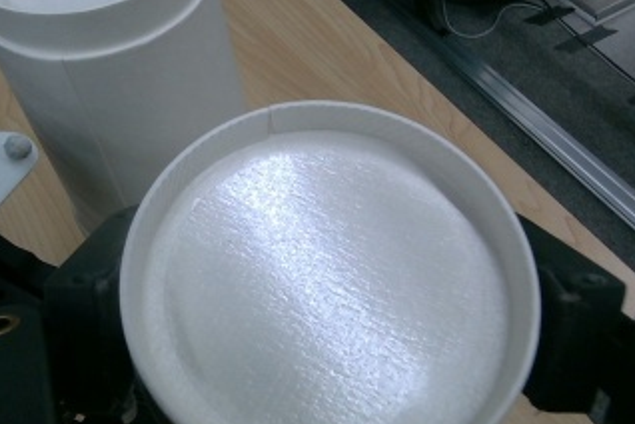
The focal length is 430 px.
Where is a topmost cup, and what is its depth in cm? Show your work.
Location: (332, 275)
Edge pixels: (120, 273), (536, 273)
Span in pixels = 536 − 120 = 416 px
Real span ≈ 7.1 cm
Depth = focal length × real span ÷ span in pixels = 430 × 7.1 ÷ 416 = 7.3 cm
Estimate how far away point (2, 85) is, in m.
0.418
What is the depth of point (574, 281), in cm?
7.2
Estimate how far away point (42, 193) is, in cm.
36.0
